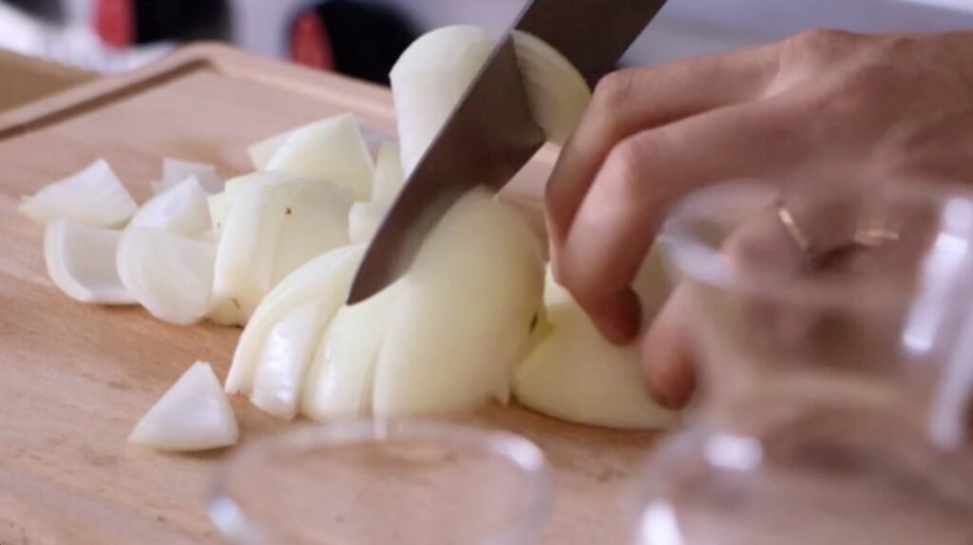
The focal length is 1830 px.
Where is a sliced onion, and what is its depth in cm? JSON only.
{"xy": [462, 311], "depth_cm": 51.0}
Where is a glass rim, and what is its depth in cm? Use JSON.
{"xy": [384, 433], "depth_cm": 44.3}
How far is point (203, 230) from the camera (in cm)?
59.9
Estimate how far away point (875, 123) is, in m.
0.51
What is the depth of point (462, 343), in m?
0.51
